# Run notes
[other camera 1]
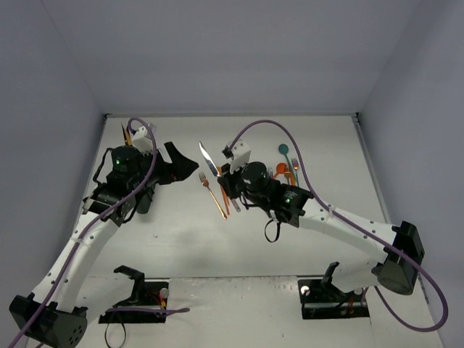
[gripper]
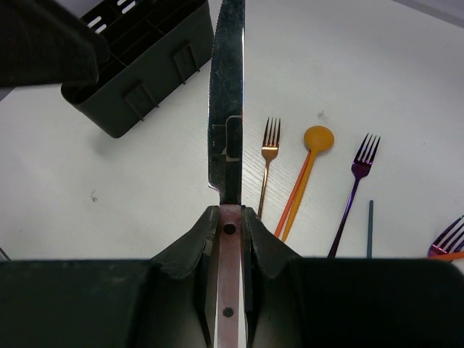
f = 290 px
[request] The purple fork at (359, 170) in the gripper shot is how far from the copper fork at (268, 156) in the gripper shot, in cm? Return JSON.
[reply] {"estimate_cm": 12.3}
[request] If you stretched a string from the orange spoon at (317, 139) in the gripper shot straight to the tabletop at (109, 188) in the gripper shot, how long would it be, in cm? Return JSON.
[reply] {"estimate_cm": 31.0}
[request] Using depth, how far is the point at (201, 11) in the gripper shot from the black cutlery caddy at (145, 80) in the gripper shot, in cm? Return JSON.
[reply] {"estimate_cm": 12.3}
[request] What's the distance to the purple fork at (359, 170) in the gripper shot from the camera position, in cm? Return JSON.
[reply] {"estimate_cm": 38.2}
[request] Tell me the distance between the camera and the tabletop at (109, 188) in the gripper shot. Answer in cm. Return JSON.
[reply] {"estimate_cm": 42.1}
